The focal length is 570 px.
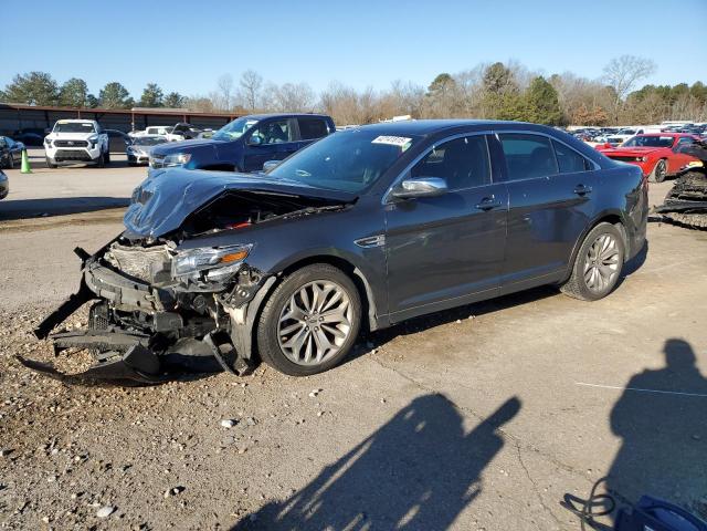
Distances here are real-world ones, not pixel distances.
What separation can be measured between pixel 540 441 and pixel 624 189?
3.64 metres

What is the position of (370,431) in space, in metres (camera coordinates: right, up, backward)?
(0.10, -1.00, -3.42)

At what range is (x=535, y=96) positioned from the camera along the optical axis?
5875 cm

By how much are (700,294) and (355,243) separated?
14.2 feet

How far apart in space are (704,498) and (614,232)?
3551 mm

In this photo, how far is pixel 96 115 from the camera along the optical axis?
5138cm

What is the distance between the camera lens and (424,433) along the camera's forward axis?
3.42 metres

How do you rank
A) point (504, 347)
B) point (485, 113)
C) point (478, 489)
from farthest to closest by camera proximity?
point (485, 113), point (504, 347), point (478, 489)

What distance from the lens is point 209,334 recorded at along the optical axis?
12.4ft

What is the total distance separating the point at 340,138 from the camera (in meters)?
5.44

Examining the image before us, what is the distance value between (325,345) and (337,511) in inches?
61.4

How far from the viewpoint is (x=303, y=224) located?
401 cm

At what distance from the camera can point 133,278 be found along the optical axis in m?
4.10

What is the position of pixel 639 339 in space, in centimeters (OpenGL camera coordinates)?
(246, -63, -492)

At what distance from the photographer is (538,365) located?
438cm

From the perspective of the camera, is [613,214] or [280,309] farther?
[613,214]

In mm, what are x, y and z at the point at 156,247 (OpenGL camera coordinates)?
(-1444, 133, -4184)

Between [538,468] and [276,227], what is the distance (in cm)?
221

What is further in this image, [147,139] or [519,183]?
[147,139]

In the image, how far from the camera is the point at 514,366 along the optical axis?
171 inches

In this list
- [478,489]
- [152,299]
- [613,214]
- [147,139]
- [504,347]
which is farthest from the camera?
[147,139]

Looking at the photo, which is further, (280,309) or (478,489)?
(280,309)

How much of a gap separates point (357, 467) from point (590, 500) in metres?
1.18
